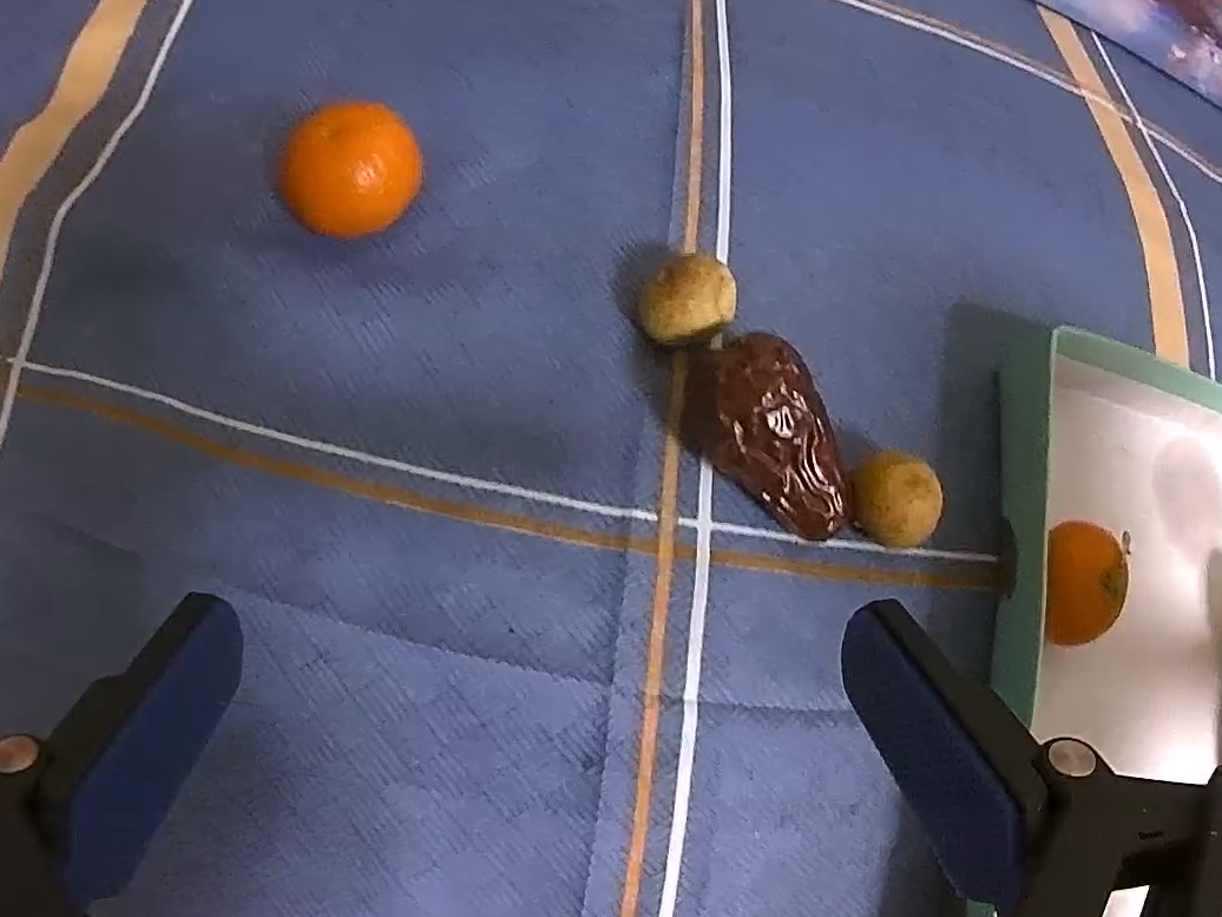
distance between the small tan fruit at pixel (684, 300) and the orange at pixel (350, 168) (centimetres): 9
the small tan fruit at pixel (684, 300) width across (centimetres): 3
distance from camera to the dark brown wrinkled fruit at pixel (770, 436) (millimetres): 162
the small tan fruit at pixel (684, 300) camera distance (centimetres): 18
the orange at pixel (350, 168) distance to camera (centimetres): 18
